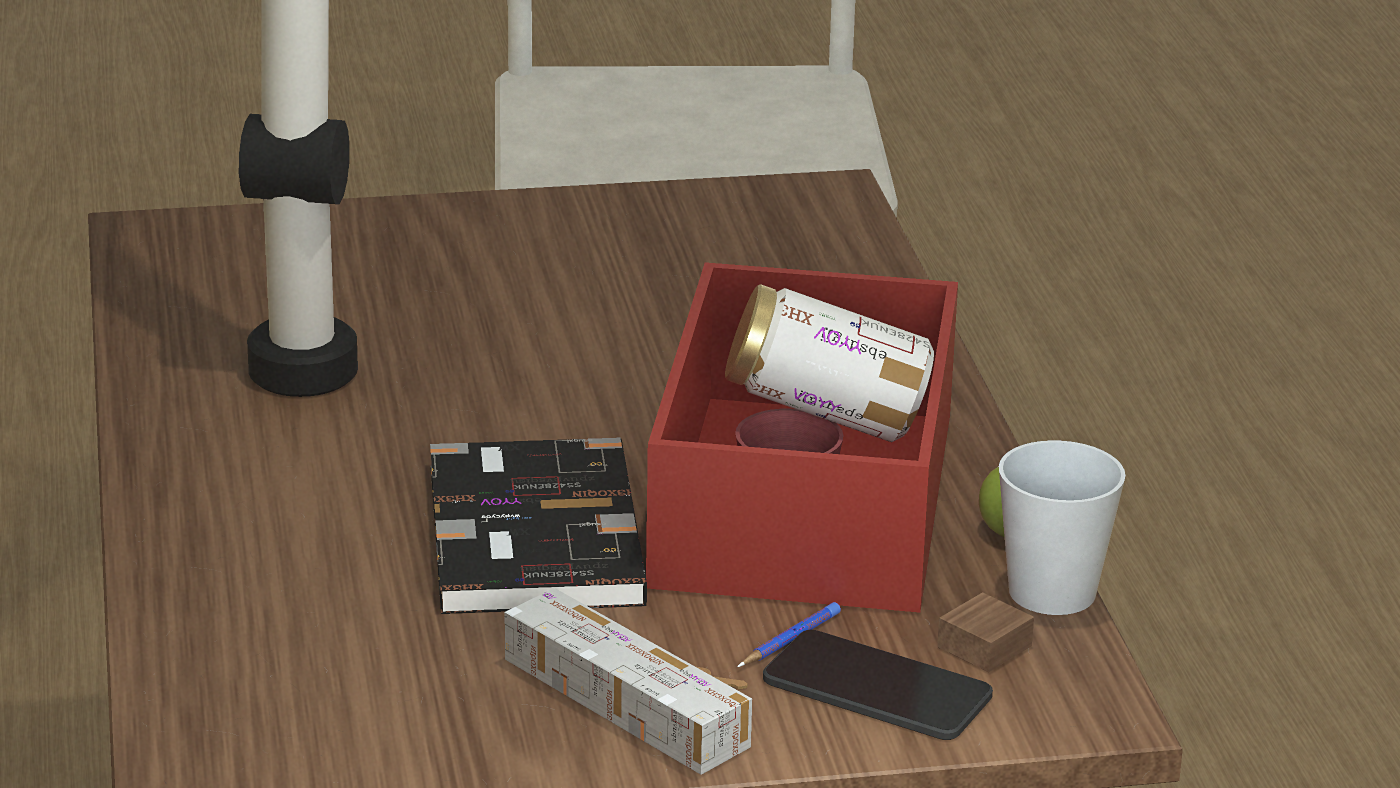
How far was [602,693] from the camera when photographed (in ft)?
7.49

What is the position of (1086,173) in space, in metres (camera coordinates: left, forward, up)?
(-0.559, 4.859, 0.319)

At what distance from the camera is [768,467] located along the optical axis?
7.809ft

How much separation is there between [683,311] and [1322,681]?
115.4 cm

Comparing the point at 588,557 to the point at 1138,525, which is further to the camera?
the point at 1138,525

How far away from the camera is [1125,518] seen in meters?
3.98

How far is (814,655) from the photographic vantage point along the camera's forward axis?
92.52 inches

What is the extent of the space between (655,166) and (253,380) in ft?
3.62

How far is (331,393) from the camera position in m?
2.70

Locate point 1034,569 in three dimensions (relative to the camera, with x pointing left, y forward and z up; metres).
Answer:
(-0.239, 2.401, -0.126)

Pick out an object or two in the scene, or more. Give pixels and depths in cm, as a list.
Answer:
- pen [792, 633]: 237.6 cm
- cup [1057, 522]: 237.1 cm

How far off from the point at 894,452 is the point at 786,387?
0.19 m

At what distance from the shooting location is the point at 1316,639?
3.75 m

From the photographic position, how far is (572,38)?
17.312ft

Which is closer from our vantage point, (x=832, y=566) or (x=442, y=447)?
(x=832, y=566)

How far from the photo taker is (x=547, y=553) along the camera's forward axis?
2.44 metres

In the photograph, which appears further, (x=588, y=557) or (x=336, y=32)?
(x=336, y=32)

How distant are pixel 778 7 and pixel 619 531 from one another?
3031 millimetres
